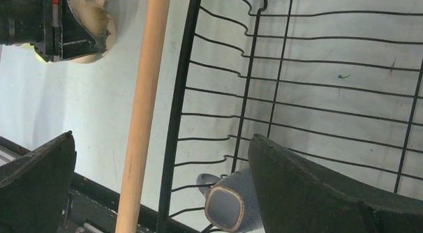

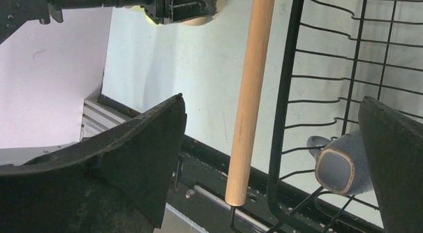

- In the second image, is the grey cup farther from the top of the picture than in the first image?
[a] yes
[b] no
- b
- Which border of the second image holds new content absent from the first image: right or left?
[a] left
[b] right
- a
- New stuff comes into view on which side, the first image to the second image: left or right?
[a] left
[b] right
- a
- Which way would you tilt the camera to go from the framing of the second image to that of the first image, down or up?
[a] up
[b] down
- a
